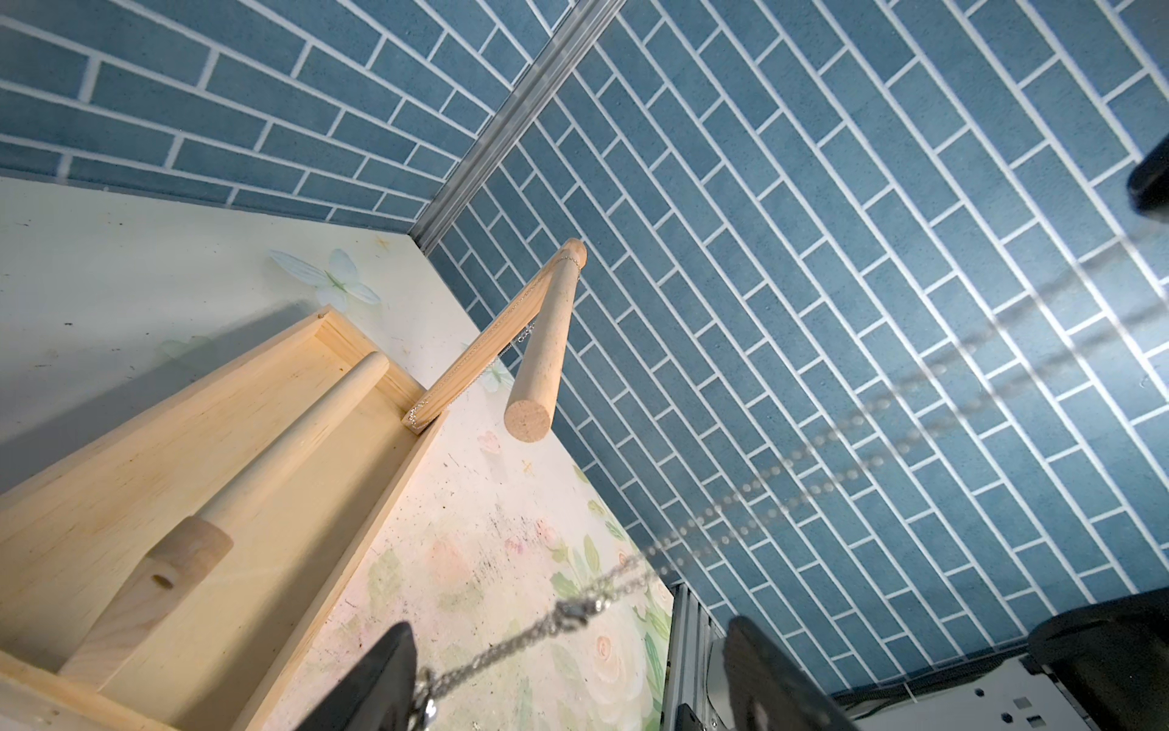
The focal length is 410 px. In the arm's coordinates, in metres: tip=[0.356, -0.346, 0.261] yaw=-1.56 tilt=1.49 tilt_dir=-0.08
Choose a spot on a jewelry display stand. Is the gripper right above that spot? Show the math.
Jewelry display stand: pixel (188, 444)
Where the gripper would land: below the image
Offset right in the image ≈ -0.118 m
Offset up in the image ≈ 0.161 m
Image right, in the arm's axes = (cos(yaw), sin(yaw)) = (cos(-1.56), sin(-1.56)) = (0.011, -1.000)
Image up, in the arm's axes = (-sin(yaw), cos(yaw)) = (1.000, 0.011)
Move = offset right × image right + offset up × image up = -0.118 × (0.011, -1.000) + 0.161 × (1.000, 0.011) = (0.160, 0.120) m
Goal = tip + move = (0.356, -0.346) + (0.160, 0.120) = (0.516, -0.226) m
Length of the move = √(0.160² + 0.120²) = 0.200 m
Lined up (within 0.02 m)? 0.200 ≥ 0.02, so no
